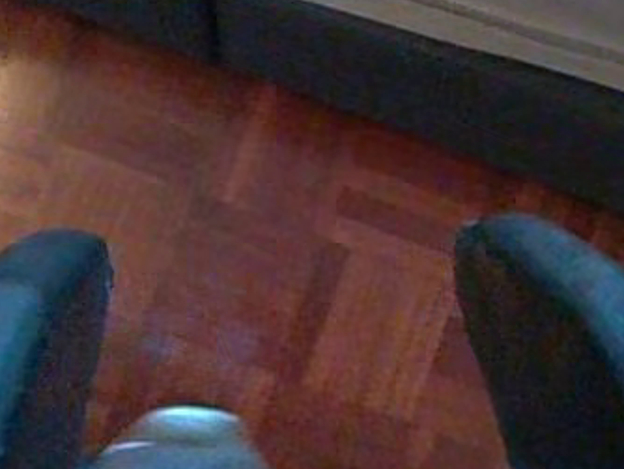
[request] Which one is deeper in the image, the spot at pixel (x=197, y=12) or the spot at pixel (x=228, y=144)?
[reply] That's the spot at pixel (x=228, y=144).
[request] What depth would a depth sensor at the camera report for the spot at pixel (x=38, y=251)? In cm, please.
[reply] I'd estimate 8.2 centimetres.
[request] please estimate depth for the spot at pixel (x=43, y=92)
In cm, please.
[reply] 67.0 centimetres.
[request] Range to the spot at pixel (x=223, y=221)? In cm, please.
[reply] 68.0 centimetres from the camera.
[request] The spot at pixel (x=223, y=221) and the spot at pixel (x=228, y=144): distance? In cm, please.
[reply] It comes to 7.0 centimetres.
